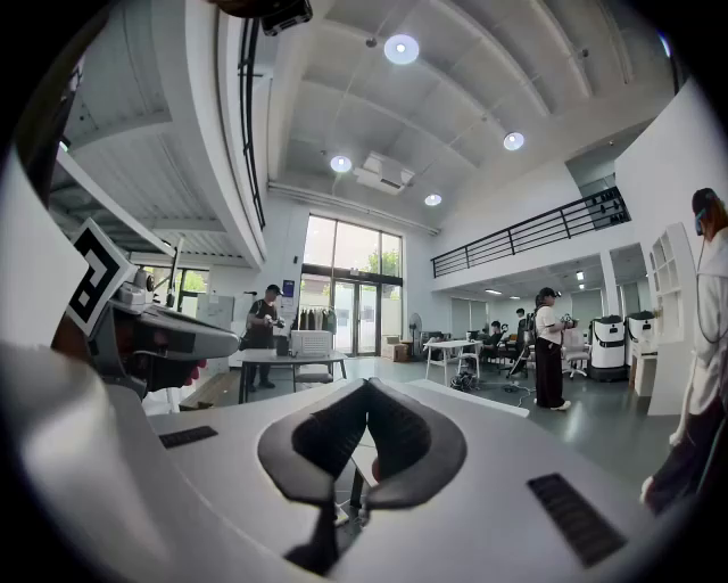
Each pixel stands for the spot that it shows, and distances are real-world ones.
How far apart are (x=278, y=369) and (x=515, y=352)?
548.4 centimetres

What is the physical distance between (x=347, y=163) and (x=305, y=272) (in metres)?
3.347

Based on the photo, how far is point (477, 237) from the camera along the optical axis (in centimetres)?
519.6

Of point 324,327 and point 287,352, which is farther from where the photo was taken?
point 324,327

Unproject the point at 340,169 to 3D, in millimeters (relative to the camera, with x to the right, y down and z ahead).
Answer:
(-752, -3465, 4184)

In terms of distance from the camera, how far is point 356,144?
13.739 ft

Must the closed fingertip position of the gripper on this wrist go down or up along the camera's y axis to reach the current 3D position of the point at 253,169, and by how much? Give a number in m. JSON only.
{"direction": "up", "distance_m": 2.440}

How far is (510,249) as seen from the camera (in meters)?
4.166

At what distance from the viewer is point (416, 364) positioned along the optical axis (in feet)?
15.198

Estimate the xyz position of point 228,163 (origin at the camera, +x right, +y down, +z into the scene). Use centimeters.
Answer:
(-156.2, -145.3, 133.6)

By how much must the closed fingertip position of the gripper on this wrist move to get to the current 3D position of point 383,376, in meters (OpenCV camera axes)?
(0.382, 1.865, 3.634)

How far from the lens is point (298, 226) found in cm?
495.8

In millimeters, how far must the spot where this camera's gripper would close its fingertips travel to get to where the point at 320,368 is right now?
3314

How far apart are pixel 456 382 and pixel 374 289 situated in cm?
410.4

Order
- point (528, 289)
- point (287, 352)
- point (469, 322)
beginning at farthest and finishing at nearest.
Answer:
1. point (469, 322)
2. point (528, 289)
3. point (287, 352)

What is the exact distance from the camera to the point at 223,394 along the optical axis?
2080 millimetres

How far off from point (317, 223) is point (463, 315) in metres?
7.402

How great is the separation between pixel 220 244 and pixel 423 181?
670.7 centimetres

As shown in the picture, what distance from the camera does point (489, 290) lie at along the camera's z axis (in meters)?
6.019

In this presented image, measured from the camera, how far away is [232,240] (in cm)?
260.2

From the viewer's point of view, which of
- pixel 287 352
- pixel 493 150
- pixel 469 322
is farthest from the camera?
pixel 469 322

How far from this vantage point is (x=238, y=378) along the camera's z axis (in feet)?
9.282

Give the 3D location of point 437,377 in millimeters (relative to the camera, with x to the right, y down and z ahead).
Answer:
(1551, 1877, 3465)

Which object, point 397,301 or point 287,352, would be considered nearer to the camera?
point 287,352

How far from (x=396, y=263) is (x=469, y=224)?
122.27 inches

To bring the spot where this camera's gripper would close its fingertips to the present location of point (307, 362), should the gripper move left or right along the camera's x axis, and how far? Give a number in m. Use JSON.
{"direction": "left", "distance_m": 0.630}

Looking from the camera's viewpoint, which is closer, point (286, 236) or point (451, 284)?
point (286, 236)
